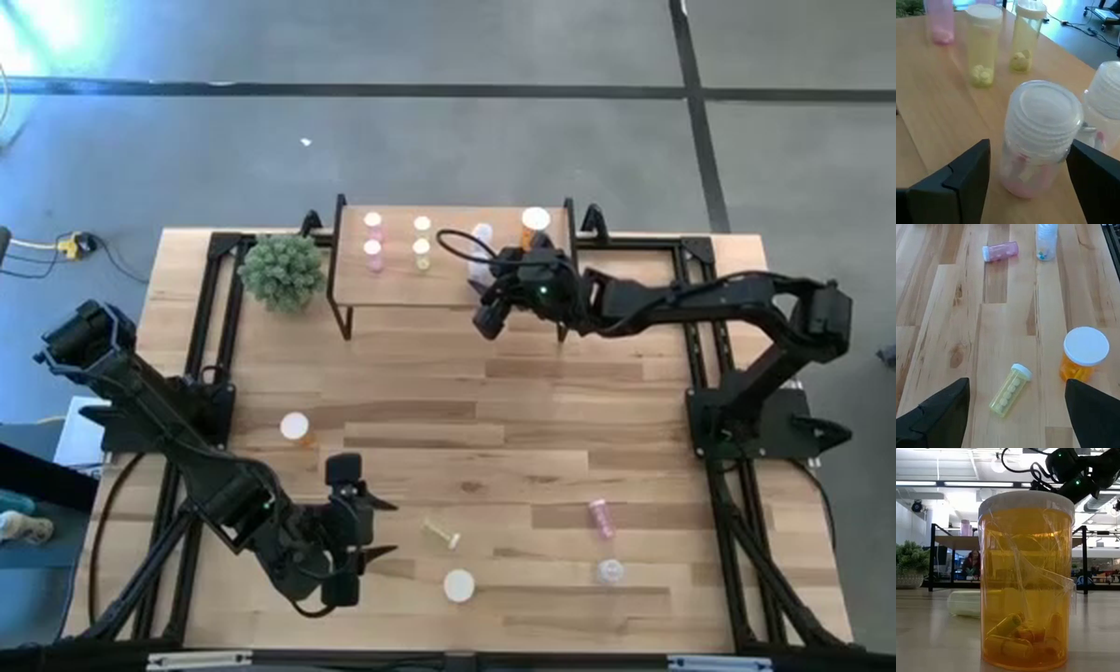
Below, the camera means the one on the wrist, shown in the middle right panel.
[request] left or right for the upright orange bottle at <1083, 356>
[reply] right
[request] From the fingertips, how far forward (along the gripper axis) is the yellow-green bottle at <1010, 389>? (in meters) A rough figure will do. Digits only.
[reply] 0.15
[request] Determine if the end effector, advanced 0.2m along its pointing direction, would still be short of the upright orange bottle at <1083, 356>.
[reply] No.
